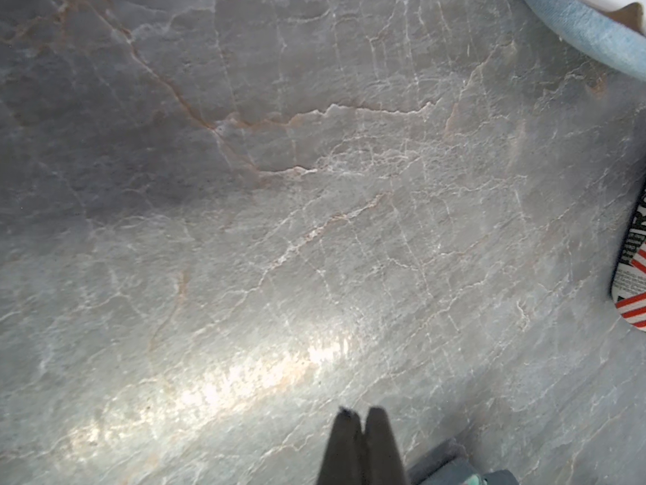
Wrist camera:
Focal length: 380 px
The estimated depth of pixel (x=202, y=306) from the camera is 15.0 centimetres.
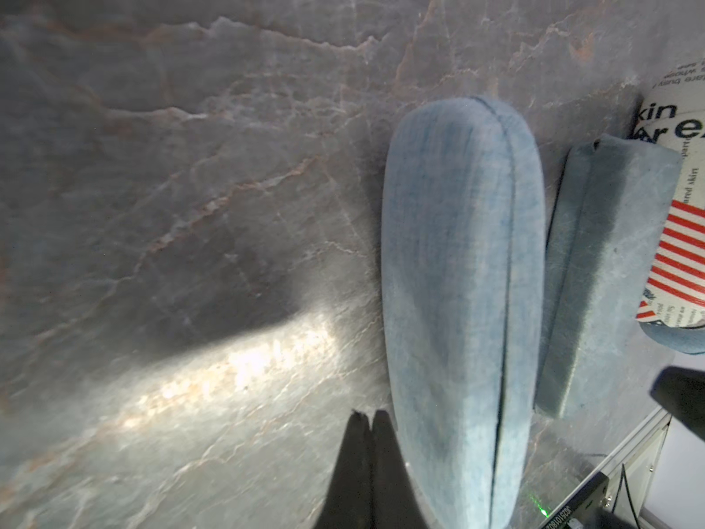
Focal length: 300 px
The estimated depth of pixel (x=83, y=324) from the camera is 8.9 centimetres.
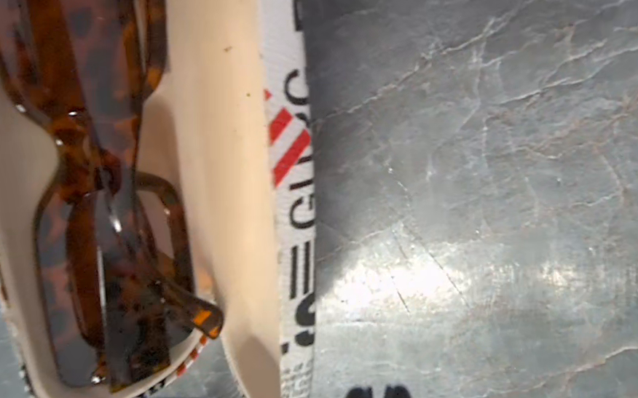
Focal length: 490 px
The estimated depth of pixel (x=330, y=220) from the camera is 17.9 centimetres.
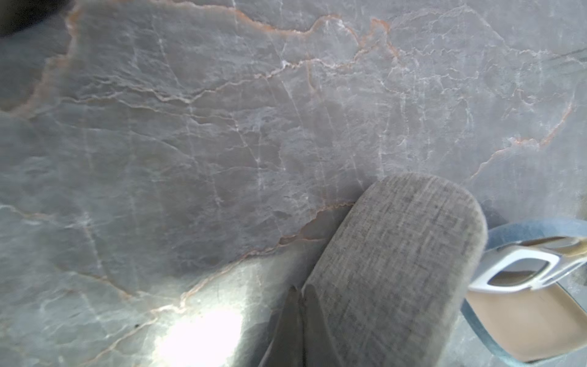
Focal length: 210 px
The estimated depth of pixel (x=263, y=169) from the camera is 10.6 centimetres.
